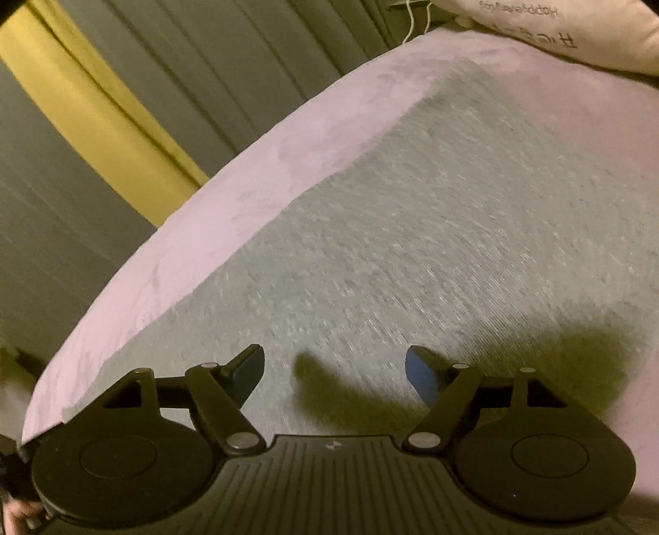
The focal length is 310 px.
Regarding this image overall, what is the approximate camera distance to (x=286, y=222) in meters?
0.26

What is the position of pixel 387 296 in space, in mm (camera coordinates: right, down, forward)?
(29, 8, 172)

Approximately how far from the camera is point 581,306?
11.4 cm

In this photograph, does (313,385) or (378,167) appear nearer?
(313,385)

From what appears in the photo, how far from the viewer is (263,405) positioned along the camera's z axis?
0.569 ft

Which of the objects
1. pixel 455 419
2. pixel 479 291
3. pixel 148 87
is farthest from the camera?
pixel 148 87

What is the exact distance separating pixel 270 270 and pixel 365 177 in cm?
10.7

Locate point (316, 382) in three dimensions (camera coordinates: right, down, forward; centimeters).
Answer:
(-1.2, 5.6, 16.6)

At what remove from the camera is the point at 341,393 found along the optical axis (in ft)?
0.51

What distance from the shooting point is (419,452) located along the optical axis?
55 mm

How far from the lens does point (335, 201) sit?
24.3 cm

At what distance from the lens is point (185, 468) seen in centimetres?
4.6

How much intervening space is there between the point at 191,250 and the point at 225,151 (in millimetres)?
809

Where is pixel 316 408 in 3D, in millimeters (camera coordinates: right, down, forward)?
(-11, 68, 157)

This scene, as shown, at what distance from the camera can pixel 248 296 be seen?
0.23 meters

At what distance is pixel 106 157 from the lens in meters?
0.77

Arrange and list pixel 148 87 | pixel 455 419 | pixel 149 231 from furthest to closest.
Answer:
1. pixel 149 231
2. pixel 148 87
3. pixel 455 419

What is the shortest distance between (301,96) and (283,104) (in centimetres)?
7.4

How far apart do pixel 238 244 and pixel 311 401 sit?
181mm

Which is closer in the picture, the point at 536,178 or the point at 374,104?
the point at 536,178

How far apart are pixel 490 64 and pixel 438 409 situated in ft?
1.38

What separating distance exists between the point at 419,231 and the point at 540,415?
14.3 cm

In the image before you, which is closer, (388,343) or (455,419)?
(455,419)
